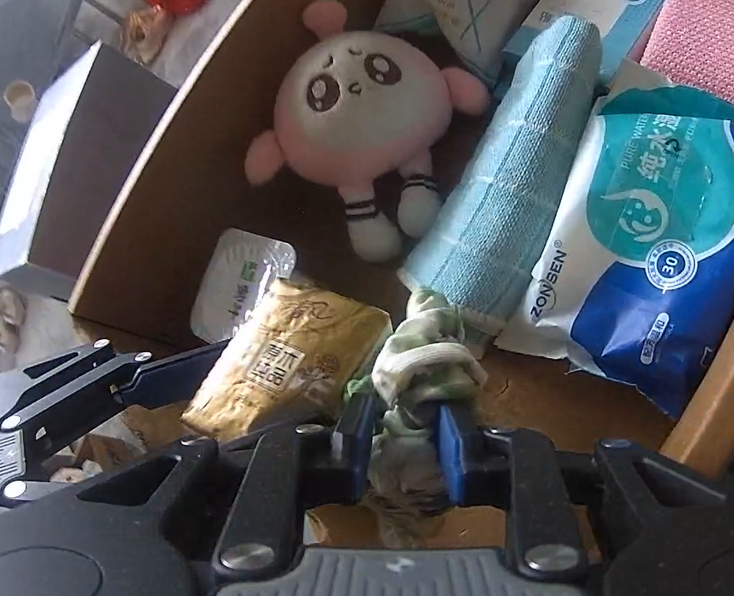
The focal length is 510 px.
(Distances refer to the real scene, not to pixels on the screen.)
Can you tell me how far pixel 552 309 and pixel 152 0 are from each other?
2.193m

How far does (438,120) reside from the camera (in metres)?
0.280

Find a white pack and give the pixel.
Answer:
(242, 286)

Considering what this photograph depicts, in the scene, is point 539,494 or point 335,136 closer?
point 539,494

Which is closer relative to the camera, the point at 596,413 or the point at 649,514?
the point at 649,514

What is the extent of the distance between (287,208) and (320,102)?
0.085 metres

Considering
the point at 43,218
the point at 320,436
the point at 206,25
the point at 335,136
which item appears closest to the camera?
the point at 320,436

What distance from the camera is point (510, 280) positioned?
218 millimetres

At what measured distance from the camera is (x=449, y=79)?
0.282 m

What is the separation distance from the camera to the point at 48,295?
1165mm

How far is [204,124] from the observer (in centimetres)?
27.7

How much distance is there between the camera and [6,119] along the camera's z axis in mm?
1719

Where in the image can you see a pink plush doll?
[359, 120]

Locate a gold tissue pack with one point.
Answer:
[283, 369]

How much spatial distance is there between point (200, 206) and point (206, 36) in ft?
5.348

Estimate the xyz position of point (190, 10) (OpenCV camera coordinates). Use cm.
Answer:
(-71.3, -112.5, 173.6)

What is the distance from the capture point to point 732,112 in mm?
183

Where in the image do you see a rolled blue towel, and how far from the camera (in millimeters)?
(525, 161), 216 millimeters

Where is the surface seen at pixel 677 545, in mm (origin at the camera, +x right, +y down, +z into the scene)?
(39, 33, 53)

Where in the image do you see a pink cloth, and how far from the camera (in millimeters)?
(732, 51), 187 millimeters

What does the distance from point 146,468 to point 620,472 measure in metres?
0.077

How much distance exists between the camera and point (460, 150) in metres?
0.290
